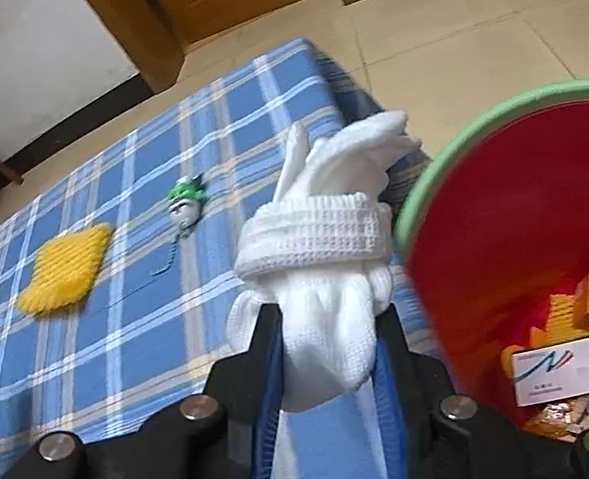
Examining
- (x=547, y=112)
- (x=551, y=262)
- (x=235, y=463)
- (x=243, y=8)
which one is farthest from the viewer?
(x=243, y=8)

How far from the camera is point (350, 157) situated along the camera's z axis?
0.434 ft

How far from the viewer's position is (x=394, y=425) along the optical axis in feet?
0.271

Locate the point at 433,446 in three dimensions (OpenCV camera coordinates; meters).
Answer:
(0.024, 0.037, 0.075)

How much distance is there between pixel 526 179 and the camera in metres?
0.306

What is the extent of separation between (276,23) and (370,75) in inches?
28.59

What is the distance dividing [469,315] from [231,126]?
0.825 ft

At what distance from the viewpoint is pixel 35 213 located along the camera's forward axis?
48.6cm

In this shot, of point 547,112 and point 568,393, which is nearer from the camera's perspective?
point 547,112

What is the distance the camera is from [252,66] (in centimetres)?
43.0

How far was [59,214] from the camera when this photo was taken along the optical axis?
44.9 centimetres

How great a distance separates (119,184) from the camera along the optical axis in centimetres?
41.8

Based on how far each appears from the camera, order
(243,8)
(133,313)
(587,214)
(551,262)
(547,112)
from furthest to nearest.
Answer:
(243,8), (551,262), (587,214), (133,313), (547,112)

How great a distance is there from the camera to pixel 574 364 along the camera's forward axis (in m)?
0.340

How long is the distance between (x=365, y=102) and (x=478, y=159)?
22.8 cm

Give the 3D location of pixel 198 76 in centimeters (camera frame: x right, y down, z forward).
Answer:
(-40.6, -66.4, 185.8)

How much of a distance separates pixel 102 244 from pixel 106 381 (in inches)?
4.92

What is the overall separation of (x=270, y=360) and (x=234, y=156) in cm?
26.8

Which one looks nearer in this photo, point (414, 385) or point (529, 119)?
point (414, 385)

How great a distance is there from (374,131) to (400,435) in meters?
0.085

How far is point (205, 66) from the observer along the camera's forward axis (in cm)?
189.0

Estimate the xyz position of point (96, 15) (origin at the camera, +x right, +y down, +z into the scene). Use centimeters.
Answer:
(-81.9, -88.3, 164.5)

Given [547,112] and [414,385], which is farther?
[547,112]
